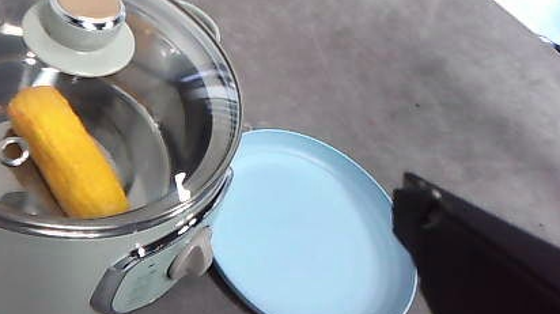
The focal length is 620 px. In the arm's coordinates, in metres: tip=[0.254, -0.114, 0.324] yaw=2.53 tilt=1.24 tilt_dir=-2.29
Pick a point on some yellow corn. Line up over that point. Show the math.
Yellow corn: pixel (67, 151)
Spot straight below the gripper: below the picture
Offset right in the picture ≈ -0.021 m
Offset up in the picture ≈ 0.198 m
Picture right, in the arm's axes = (cos(yaw), sin(yaw)) = (cos(2.53), sin(2.53)) = (-0.819, 0.574)
Picture up, in the arm's axes = (-sin(yaw), cos(yaw)) = (-0.574, -0.819)
Move = offset right · picture right + offset up · picture up = -0.021 · (-0.819, 0.574) + 0.198 · (-0.574, -0.819) = (-0.096, -0.174) m
Goal = tip + move = (0.254, -0.114) + (-0.096, -0.174) = (0.158, -0.288) m
Length of the move = √((-0.096)² + (-0.174)²) = 0.199 m
Lined up before moving (within 0.02 m)? 0.199 ≥ 0.02, so no
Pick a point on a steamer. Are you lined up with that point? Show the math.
Steamer: pixel (30, 154)
Spot straight below the gripper: below the picture
Offset right in the picture ≈ -0.046 m
Offset up in the picture ≈ 0.212 m
Picture right, in the arm's axes = (cos(yaw), sin(yaw)) = (cos(2.53), sin(2.53)) = (-0.819, 0.574)
Picture up, in the arm's axes = (-sin(yaw), cos(yaw)) = (-0.574, -0.819)
Move = offset right · picture right + offset up · picture up = -0.046 · (-0.819, 0.574) + 0.212 · (-0.574, -0.819) = (-0.084, -0.200) m
Goal = tip + move = (0.254, -0.114) + (-0.084, -0.200) = (0.170, -0.314) m
Length of the move = √((-0.084)² + (-0.200)²) = 0.217 m
Lined up (within 0.02 m)? 0.217 ≥ 0.02, so no
